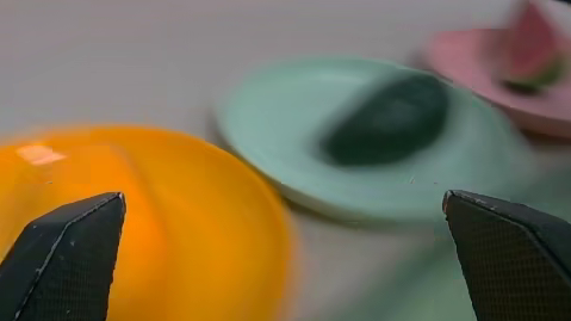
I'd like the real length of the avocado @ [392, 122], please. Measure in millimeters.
approx. 82 mm
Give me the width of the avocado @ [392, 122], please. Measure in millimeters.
approx. 50 mm
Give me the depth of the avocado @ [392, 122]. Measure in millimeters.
approx. 280 mm
